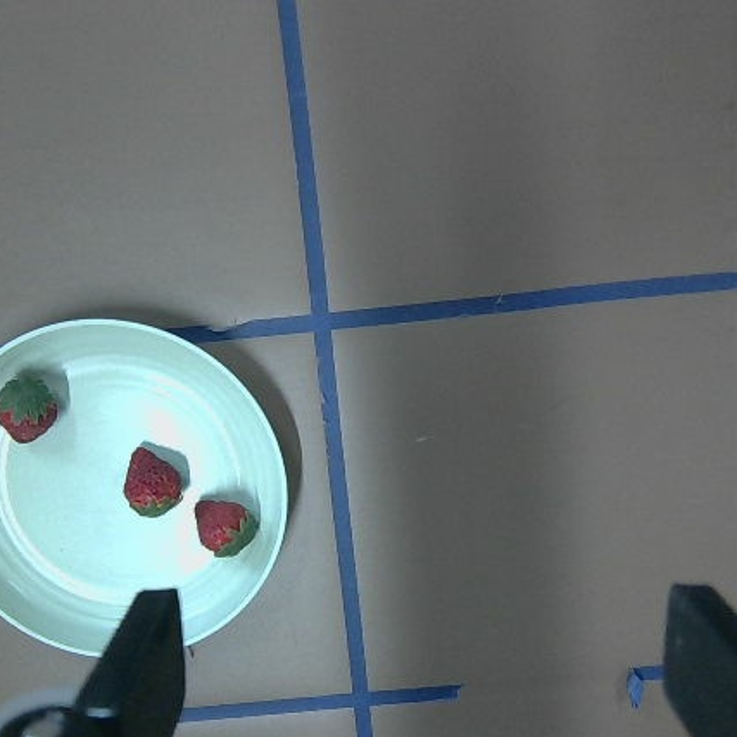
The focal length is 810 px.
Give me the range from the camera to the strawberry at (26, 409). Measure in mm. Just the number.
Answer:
436
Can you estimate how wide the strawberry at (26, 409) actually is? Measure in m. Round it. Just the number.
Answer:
0.03
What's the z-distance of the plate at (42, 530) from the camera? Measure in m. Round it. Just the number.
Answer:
0.48
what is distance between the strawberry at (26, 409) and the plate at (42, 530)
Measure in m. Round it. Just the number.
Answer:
0.08
